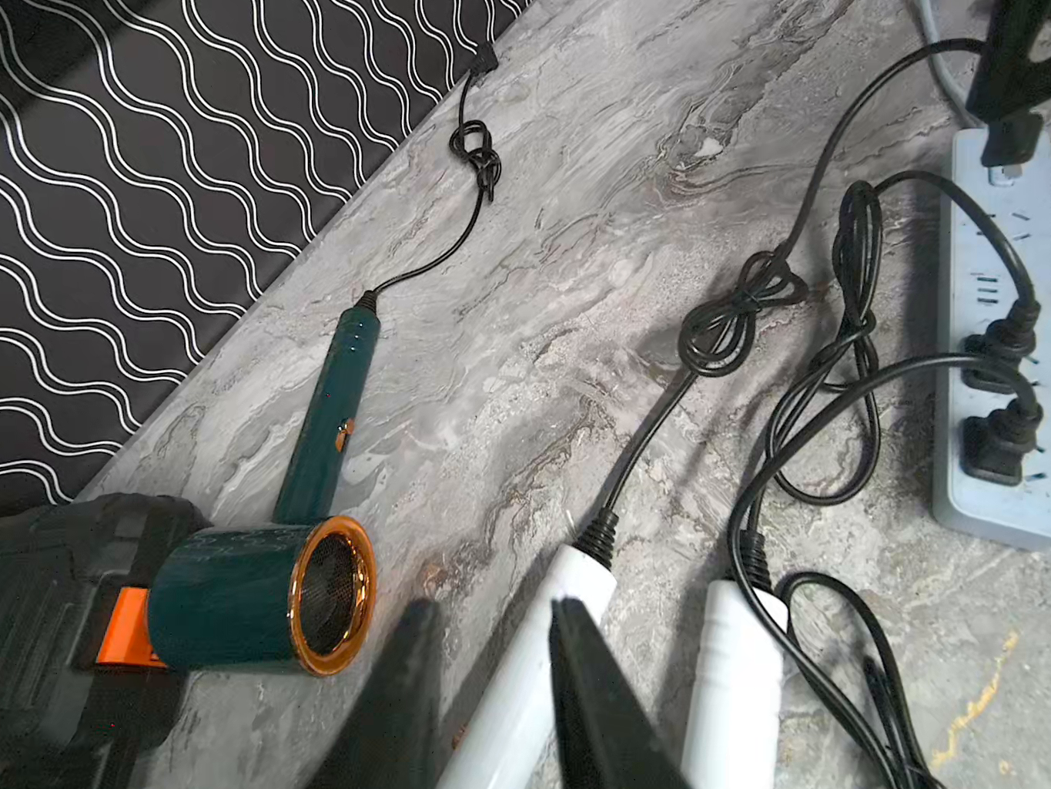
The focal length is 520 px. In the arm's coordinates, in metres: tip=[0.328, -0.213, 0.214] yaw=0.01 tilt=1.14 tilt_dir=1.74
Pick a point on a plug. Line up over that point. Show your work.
Plug: at (999, 436)
Spot straight below the gripper: (639, 705)
Error right in the image ≈ 0.167 m
Error up in the image ≈ 0.081 m
Image right, in the arm's axes = (cos(yaw), sin(yaw)) = (cos(0.01), sin(0.01)) = (1.000, 0.010)
Image up, in the arm's axes = (-sin(yaw), cos(yaw)) = (-0.010, 1.000)
Move = error right * image right + error up * image up = 0.167 * (1.000, 0.010) + 0.081 * (-0.010, 1.000) = (0.166, 0.083) m
Target = tip + move = (0.328, -0.213) + (0.166, 0.083) = (0.494, -0.130) m
Length of the move = sqrt(0.166^2 + 0.083^2) = 0.186 m
Lined up before the move (within 0.02 m)? 0.186 >= 0.02, so no
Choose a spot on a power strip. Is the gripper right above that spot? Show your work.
Power strip: at (1029, 517)
Spot straight below the gripper: (639, 705)
Error right in the image ≈ 0.172 m
Error up in the image ≈ 0.055 m
Image right, in the arm's axes = (cos(yaw), sin(yaw)) = (cos(0.01), sin(0.01)) = (1.000, 0.010)
Image up, in the arm's axes = (-sin(yaw), cos(yaw)) = (-0.010, 1.000)
Move = error right * image right + error up * image up = 0.172 * (1.000, 0.010) + 0.055 * (-0.010, 1.000) = (0.171, 0.057) m
Target = tip + move = (0.328, -0.213) + (0.171, 0.057) = (0.499, -0.156) m
Length of the move = sqrt(0.171^2 + 0.057^2) = 0.180 m
Lined up (within 0.02 m)? 0.180 >= 0.02, so no
